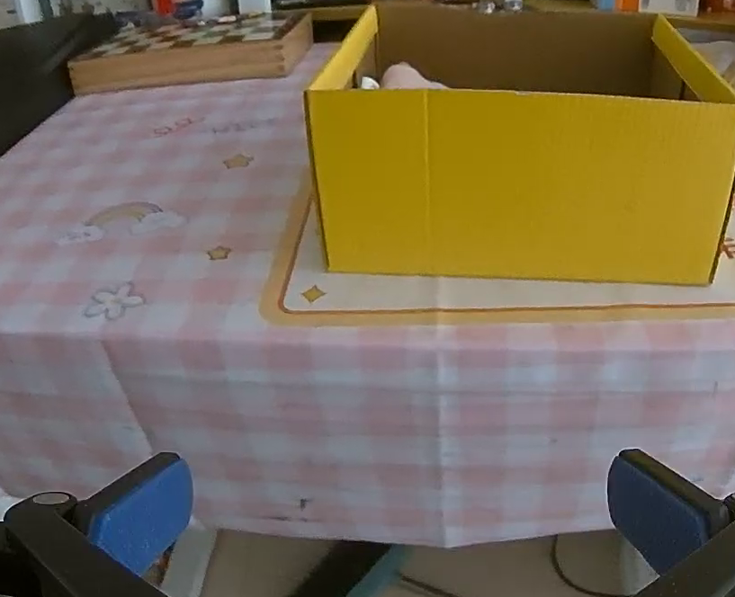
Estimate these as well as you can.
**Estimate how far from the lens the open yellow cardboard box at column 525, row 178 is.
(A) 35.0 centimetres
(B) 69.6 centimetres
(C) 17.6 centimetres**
(A)

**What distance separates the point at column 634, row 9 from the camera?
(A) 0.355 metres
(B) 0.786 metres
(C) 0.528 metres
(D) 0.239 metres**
(B)

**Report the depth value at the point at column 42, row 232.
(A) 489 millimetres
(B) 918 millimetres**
(A)

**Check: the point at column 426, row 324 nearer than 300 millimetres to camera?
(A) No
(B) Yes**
(A)

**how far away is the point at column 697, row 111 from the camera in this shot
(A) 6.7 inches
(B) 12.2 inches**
(B)

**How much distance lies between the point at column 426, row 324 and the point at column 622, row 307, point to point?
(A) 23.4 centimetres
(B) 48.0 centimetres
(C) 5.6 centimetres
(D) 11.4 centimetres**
(D)

